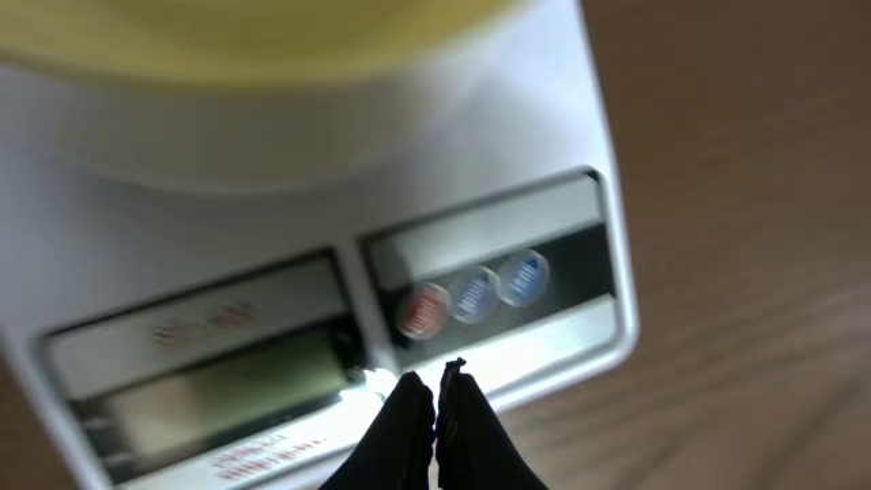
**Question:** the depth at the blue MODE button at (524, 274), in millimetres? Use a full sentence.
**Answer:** Along the camera's viewing axis, the blue MODE button at (524, 274) is 121 millimetres out.

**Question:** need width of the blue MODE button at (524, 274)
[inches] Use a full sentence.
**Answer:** The blue MODE button at (524, 274) is approximately 0.6 inches in width.

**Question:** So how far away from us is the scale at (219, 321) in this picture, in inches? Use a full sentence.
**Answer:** The z-distance from the camera to the scale at (219, 321) is 4.1 inches.

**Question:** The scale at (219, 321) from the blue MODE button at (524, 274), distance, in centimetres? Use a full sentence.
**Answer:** A string stretched from the scale at (219, 321) to the blue MODE button at (524, 274) would measure 7.8 centimetres.

